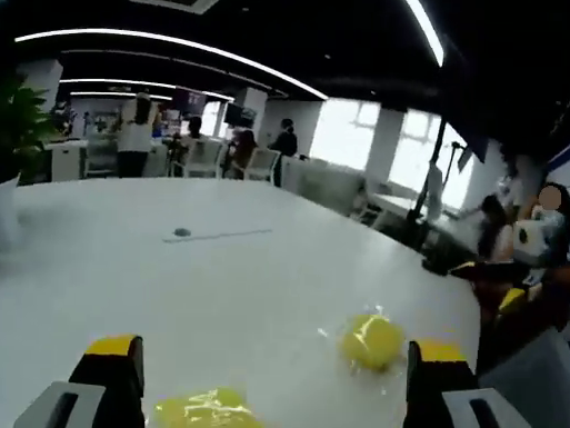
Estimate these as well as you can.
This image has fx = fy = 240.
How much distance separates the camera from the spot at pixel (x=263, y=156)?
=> About 118.6 inches.
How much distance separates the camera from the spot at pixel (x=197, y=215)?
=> About 23.8 inches.
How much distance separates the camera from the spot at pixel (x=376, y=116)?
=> About 180.4 inches.
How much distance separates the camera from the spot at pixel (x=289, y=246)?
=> About 21.8 inches.
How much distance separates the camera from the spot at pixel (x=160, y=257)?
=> About 14.4 inches.
